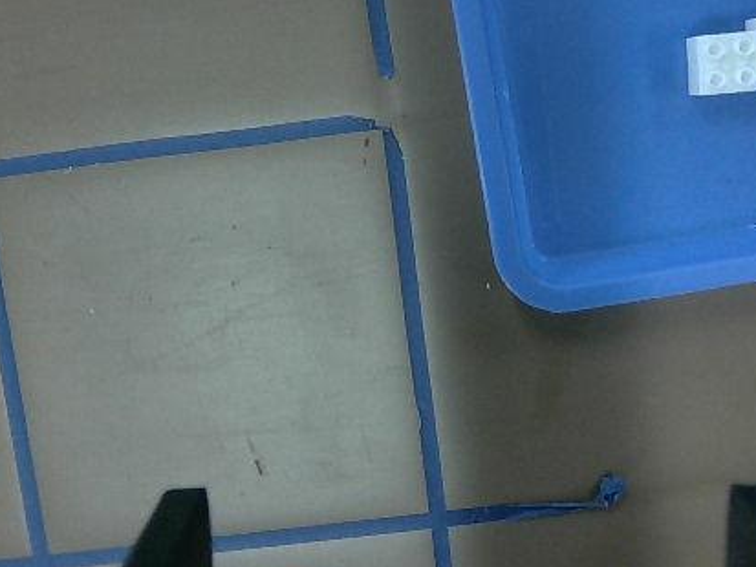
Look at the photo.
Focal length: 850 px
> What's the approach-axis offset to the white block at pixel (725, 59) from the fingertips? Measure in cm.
30.2 centimetres
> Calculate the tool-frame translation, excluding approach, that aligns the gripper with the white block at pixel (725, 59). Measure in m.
right 0.157 metres, up 0.097 metres
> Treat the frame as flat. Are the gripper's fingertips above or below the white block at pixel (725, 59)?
below
